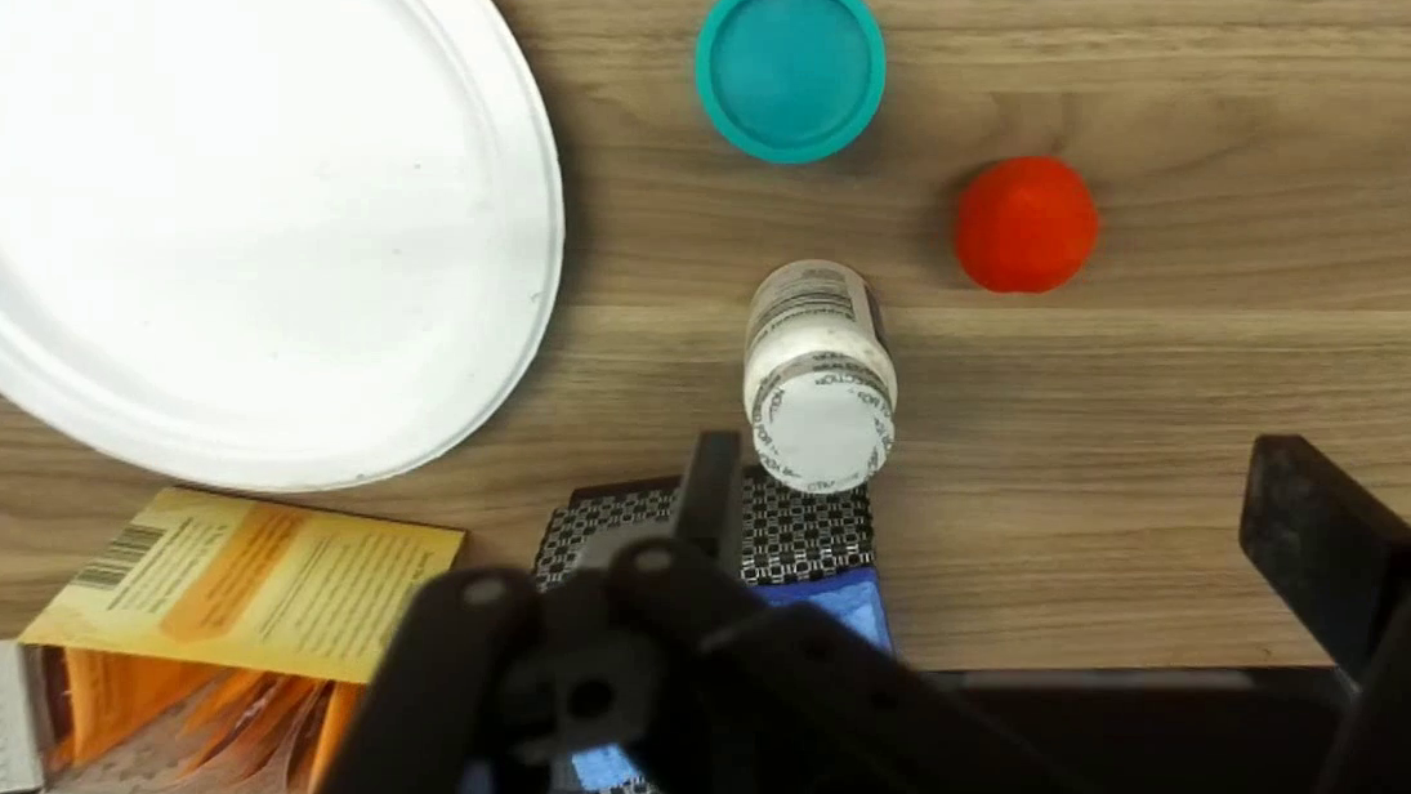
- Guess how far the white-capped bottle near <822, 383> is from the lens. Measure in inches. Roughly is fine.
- Maybe 10in.
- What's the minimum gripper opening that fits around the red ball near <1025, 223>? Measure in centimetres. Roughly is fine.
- About 4cm, judging by the image.
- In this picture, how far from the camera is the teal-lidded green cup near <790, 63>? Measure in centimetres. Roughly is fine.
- I'd say 25cm.
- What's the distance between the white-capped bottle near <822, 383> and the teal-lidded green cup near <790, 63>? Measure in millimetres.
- roughly 85mm
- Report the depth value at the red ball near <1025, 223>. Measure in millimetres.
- 282mm.
